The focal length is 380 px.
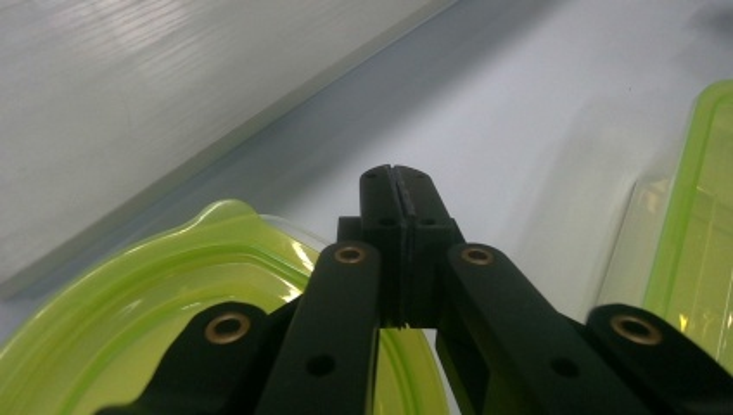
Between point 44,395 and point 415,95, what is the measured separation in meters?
0.191

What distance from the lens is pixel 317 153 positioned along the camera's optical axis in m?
0.181

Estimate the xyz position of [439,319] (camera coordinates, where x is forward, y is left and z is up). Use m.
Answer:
(0.085, -0.016, -0.025)

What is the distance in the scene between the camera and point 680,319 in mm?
160

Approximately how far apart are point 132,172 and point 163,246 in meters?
0.038

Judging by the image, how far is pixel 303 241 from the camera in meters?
0.162

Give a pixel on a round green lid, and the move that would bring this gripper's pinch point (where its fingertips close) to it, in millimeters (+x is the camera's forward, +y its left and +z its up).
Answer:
[165, 293], offset (28, 85, -30)

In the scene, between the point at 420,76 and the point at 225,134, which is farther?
the point at 420,76

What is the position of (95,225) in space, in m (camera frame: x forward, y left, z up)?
(0.146, 0.106, -0.007)

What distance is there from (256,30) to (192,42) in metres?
0.032

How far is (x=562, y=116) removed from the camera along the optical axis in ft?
0.658

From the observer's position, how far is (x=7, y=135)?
0.521 feet

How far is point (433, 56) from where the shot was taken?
0.695 feet

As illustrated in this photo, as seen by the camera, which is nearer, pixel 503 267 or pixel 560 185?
pixel 503 267

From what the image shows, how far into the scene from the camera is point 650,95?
21.1cm

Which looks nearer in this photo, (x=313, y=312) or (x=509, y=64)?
(x=313, y=312)

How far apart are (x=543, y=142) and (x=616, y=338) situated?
15.4 centimetres

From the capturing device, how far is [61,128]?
0.162 m
